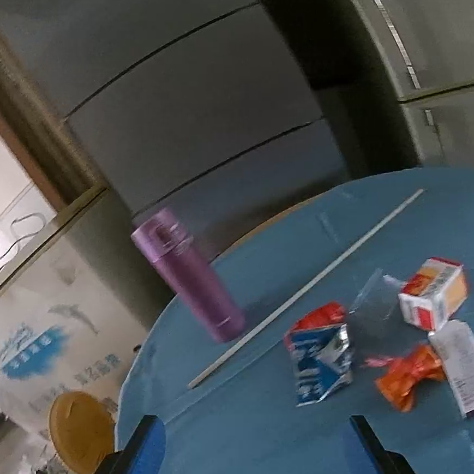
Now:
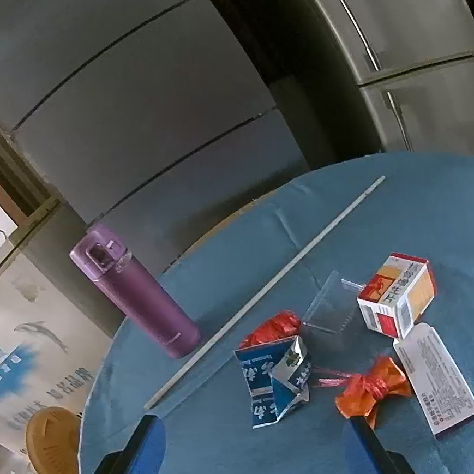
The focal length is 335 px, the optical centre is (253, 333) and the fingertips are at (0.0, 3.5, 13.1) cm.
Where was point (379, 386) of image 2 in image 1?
[417, 369]
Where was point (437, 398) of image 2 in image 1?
[467, 382]
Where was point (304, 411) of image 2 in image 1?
[346, 390]
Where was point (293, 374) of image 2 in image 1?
[338, 357]
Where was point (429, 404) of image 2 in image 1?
[460, 387]
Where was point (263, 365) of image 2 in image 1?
[311, 348]
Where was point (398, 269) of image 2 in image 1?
[436, 270]
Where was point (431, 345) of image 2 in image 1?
[463, 337]
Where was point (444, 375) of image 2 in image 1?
out of view
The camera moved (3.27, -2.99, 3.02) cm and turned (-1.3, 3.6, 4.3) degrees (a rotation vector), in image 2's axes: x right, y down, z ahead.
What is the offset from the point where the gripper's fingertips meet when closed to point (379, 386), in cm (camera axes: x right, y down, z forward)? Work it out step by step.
In image 1: (417, 369)
Lens distortion: large, but it has little effect on this depth
Corrected for the turn = (417, 369) rotated by (1.3, -3.6, -4.3) degrees = (393, 349)
Disparity in y = 349 - 386 = -37 px
Pixels from centre = 349 - 333 = 16 px
Depth = (focal length * move down - pixels from centre * move ahead) / disparity = (335 * (-2.99) - 16 * 3.02) / (-37) = (-1001.65 - 48.32) / (-37) = -1049.97 / (-37) = 28.4 cm
Right of the camera ~ 11.3 cm
Down from the camera ~ 4.7 cm
Offset = (right, down, depth) - fingertips = (11.3, 4.7, 28.4) - (0.0, 3.5, 13.1) = (11.3, 1.2, 15.3) cm
Is that point where the fingertips would close? no
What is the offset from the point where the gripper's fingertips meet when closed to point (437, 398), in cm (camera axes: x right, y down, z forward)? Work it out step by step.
In image 1: (467, 382)
Lens distortion: too large to triangulate
Depth by eye ~ 24.9 cm
Right of the camera ~ 15.6 cm
Down from the camera ~ 5.5 cm
Offset = (right, down, depth) - fingertips = (15.6, 5.5, 24.9) - (0.0, 3.5, 13.1) = (15.6, 2.0, 11.8) cm
Is that point where the fingertips would close? no
